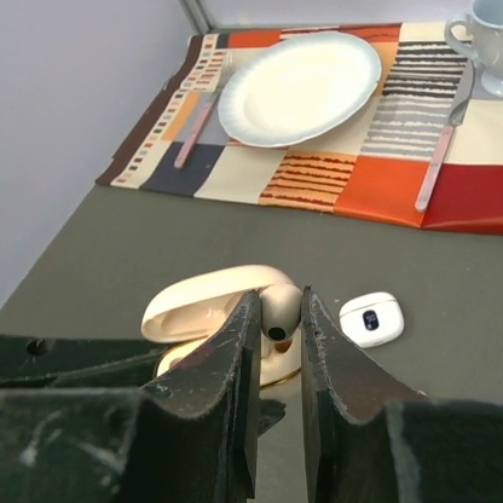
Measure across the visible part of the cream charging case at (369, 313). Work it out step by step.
True size: about 4.4 cm
Edge pixels: (364, 295), (378, 344)
Size in pixels = sqrt((378 - 364)^2 + (344 - 295)^2) = 51 px
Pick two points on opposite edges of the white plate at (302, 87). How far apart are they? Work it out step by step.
True size: about 20.7 cm
Edge pixels: (224, 126), (375, 51)
Size in pixels = sqrt((375 - 224)^2 + (126 - 51)^2) = 169 px
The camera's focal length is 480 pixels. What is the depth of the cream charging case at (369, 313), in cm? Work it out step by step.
Depth = focal length * true size / size in pixels = 480 * 4.4 / 51 = 41.4 cm
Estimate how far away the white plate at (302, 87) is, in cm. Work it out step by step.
Depth = focal length * true size / size in pixels = 480 * 20.7 / 169 = 58.8 cm
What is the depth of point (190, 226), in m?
0.561
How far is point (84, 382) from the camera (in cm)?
16.9
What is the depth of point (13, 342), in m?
0.168
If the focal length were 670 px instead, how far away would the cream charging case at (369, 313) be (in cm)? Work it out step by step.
Depth = focal length * true size / size in pixels = 670 * 4.4 / 51 = 57.8 cm
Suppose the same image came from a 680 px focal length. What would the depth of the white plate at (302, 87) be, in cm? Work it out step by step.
Depth = focal length * true size / size in pixels = 680 * 20.7 / 169 = 83.3 cm
